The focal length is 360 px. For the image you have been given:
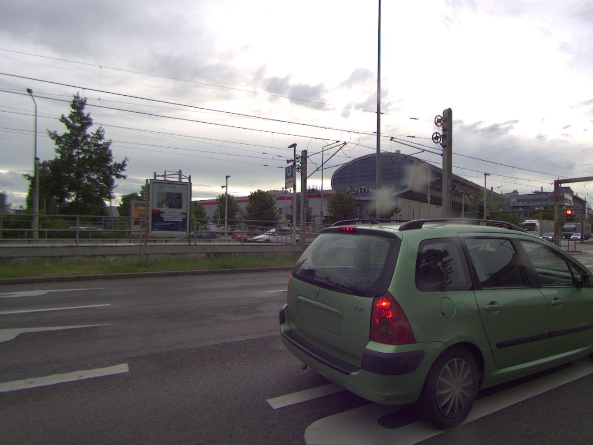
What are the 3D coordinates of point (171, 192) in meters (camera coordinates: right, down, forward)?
(-4.33, -1.00, 12.97)

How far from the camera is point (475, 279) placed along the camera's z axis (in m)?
3.19

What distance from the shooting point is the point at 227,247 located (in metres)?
13.8

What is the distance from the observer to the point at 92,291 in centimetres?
765

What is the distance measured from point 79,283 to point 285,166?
30.5 ft

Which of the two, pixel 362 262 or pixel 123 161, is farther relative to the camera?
pixel 123 161

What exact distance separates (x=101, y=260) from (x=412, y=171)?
7058 cm

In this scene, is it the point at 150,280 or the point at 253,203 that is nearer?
the point at 150,280

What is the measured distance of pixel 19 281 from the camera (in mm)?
8664

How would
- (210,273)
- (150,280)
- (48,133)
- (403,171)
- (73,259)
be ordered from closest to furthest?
1. (150,280)
2. (210,273)
3. (73,259)
4. (48,133)
5. (403,171)

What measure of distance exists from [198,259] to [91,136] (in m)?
27.4

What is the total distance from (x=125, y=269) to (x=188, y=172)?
40.9 meters

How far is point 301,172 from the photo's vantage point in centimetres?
2913

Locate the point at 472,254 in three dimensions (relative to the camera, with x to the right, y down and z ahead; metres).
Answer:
(1.65, 0.29, 3.32)

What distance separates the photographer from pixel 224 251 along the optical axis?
13696mm

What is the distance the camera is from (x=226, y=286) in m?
8.36

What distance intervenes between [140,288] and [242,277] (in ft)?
8.53

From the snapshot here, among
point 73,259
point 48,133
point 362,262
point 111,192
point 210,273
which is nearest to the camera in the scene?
point 362,262

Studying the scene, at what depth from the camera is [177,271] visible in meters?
10.6

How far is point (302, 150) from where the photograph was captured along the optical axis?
2911 centimetres

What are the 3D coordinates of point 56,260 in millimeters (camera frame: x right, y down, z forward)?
(-7015, 1068, 11092)

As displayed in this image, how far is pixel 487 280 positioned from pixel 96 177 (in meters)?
35.1

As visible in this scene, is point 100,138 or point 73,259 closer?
point 73,259
